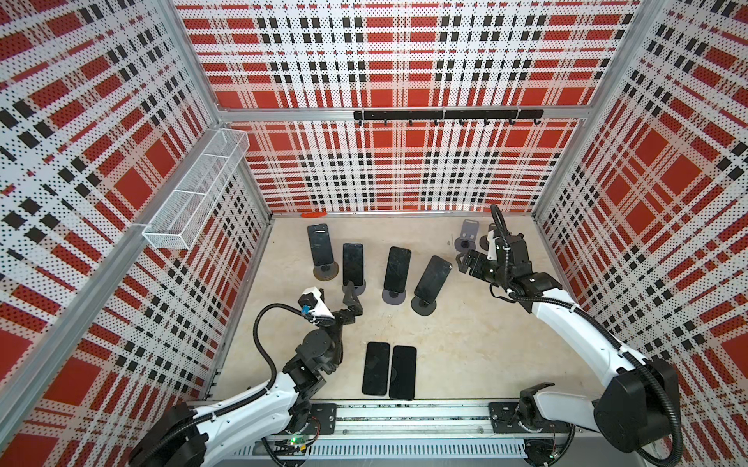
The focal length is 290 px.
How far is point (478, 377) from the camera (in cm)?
82.5
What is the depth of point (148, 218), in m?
0.636
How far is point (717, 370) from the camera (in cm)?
59.0
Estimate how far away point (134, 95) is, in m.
0.638
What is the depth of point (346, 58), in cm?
80.2
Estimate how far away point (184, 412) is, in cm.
45.4
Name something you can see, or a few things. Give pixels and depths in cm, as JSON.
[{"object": "black hook rail", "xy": [384, 115], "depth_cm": 89.6}, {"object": "white wire mesh basket", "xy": [174, 222], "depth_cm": 69.5}]
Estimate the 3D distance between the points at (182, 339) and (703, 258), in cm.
126.2
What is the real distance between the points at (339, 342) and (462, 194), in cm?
83.6
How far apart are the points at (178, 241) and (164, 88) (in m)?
0.412
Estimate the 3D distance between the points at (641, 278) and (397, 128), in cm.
83.8
